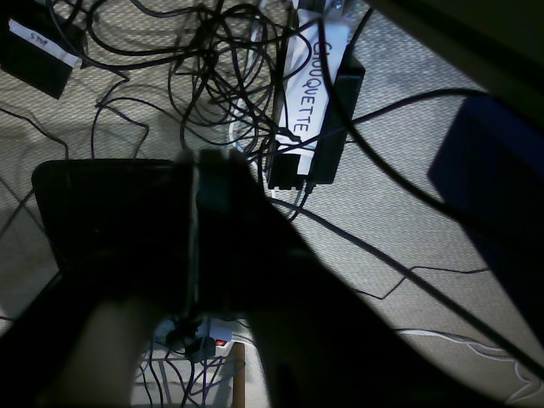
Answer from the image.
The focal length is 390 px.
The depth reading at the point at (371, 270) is 93.8 centimeters.
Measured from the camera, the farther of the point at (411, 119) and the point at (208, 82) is the point at (411, 119).
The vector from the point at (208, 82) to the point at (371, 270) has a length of 57.5 centimeters.
